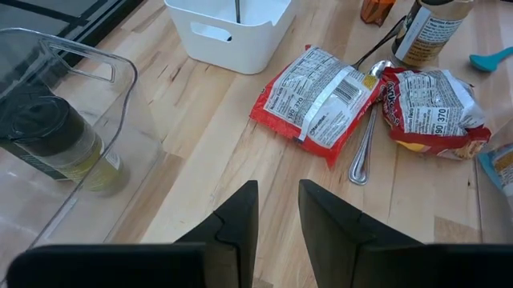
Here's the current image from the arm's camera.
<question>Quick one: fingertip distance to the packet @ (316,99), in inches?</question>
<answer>7.5 inches in a straight line.</answer>
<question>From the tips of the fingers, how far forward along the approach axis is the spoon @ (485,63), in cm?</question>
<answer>Close to 27.5 centimeters.</answer>
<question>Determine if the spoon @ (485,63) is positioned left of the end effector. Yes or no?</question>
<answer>no</answer>
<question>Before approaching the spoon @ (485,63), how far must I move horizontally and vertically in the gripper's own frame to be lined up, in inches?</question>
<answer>It's 11.8 inches to the right and 1.7 inches up.</answer>
